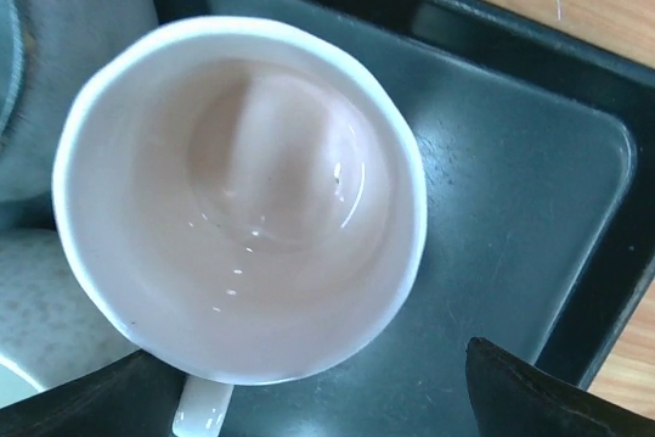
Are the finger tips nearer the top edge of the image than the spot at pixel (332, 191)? no
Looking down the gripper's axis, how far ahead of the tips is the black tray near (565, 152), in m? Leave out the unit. 0.088
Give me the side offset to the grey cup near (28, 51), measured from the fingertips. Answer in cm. 6.0 to the left
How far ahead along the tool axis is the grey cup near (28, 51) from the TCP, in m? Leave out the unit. 0.020
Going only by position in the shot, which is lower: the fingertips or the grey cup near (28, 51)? the fingertips
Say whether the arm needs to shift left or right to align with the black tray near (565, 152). right
